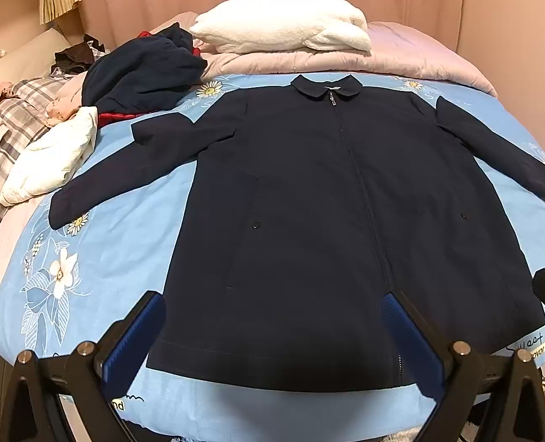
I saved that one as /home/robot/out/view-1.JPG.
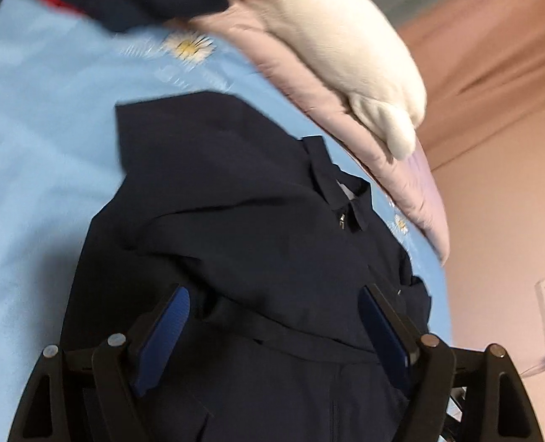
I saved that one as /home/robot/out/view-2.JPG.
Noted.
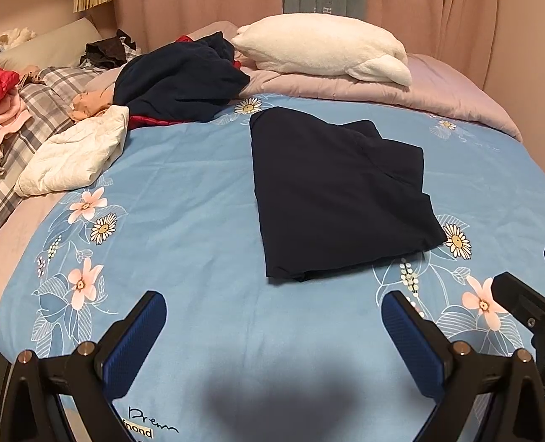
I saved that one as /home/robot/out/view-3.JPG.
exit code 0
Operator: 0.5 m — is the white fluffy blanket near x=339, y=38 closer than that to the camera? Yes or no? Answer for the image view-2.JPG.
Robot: Yes
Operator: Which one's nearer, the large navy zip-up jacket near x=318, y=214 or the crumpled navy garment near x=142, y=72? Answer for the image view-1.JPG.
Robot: The large navy zip-up jacket
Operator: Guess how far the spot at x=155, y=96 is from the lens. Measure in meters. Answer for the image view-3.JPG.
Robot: 0.586 m
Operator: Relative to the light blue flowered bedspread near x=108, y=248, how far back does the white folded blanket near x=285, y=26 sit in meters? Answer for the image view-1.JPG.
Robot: 0.231 m
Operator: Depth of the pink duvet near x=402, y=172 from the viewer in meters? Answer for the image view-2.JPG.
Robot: 0.571 m
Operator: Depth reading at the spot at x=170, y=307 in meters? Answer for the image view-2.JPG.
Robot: 0.093 m
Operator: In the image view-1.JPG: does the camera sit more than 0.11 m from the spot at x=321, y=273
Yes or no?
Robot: Yes
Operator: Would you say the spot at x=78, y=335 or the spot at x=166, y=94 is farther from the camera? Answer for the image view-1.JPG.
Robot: The spot at x=166, y=94
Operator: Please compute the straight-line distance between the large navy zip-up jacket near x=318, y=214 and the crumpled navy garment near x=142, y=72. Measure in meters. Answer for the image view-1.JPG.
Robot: 0.575 m
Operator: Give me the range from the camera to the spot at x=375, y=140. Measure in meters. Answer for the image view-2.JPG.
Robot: 0.491 m
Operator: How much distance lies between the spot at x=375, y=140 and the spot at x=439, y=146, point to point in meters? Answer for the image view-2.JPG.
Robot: 0.954 m
